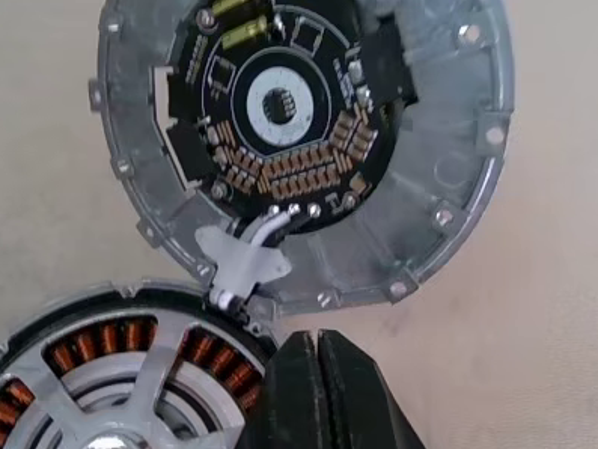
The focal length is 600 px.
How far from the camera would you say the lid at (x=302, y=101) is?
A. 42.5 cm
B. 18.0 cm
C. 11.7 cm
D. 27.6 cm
C
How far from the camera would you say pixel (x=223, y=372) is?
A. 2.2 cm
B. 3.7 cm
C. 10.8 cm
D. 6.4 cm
C
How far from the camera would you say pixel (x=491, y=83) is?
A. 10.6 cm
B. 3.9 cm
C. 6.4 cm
A
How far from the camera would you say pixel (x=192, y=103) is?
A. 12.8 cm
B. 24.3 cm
A
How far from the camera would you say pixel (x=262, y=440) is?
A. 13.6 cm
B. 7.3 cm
B
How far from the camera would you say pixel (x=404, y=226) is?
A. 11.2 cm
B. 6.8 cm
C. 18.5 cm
A
